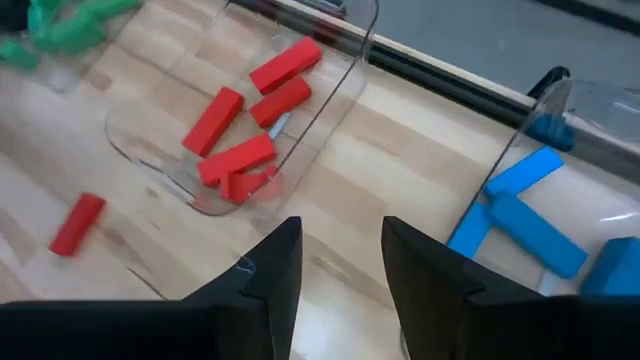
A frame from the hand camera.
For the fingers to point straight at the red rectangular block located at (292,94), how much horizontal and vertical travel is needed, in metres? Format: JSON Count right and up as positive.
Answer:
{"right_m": -0.042, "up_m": 0.013}
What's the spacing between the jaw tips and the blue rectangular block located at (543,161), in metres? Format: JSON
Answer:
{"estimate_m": 0.297}
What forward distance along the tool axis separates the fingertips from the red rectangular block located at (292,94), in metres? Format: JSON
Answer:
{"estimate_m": 0.297}
